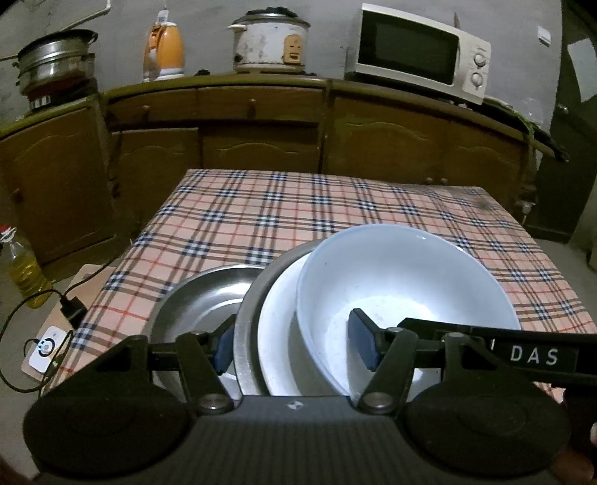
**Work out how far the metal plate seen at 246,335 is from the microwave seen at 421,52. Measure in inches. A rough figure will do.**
Approx. 36 inches.

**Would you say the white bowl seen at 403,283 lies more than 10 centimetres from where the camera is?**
Yes.

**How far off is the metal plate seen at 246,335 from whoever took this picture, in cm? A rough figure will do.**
Approx. 12 centimetres.

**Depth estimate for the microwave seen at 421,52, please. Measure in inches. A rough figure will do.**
Approx. 24 inches.

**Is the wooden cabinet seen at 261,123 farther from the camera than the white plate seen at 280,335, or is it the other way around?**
The wooden cabinet.

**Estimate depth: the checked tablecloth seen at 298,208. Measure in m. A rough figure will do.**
Approx. 0.52 metres.

